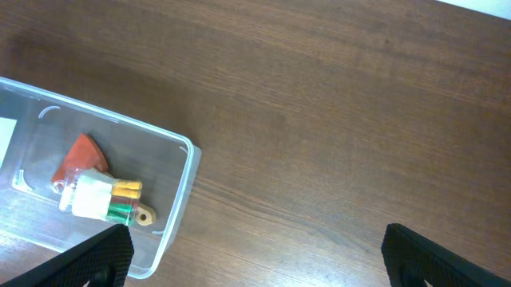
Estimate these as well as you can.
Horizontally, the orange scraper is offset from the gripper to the left.
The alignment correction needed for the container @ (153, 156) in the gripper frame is 6.5 inches to the left and 4.9 inches down.
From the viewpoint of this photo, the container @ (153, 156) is 16.6 inches away.
